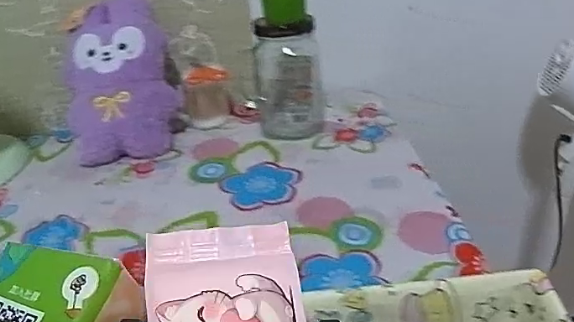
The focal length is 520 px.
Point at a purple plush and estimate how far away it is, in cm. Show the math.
Pixel: (123, 105)
Endpoints: (67, 85), (164, 71)
Size in pixels = sqrt((164 - 67)^2 + (85 - 71)^2) = 98 px
Real size ≈ 12.3 cm
Distance = focal length * real size / size in pixels = 520 * 12.3 / 98 = 65.3 cm
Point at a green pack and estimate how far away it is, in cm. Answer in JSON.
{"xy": [49, 290], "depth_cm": 12.6}
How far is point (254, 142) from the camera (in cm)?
62.2
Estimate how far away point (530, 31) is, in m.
0.677
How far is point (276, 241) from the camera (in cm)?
13.7
